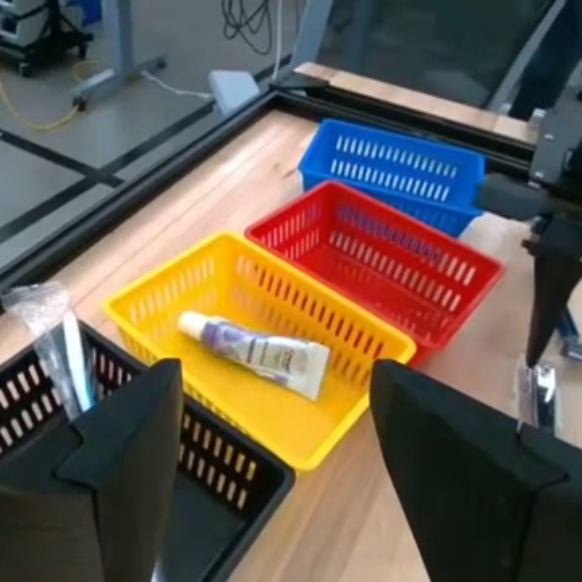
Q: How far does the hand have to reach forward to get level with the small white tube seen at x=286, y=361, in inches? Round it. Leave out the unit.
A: 8
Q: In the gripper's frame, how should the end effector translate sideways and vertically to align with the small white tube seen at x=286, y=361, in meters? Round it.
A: 0.02 to the right, 0.09 down
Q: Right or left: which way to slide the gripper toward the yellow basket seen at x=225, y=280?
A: left
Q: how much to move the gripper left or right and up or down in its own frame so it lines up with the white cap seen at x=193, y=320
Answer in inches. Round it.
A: 1 to the left, 3 down
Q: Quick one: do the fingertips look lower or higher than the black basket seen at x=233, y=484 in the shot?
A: Higher.
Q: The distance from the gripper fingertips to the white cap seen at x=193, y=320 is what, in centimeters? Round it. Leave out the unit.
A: 24
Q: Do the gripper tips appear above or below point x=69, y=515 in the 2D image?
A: Above.
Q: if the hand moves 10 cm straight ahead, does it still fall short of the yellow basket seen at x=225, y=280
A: Yes.
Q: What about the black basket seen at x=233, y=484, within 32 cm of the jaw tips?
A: Yes.
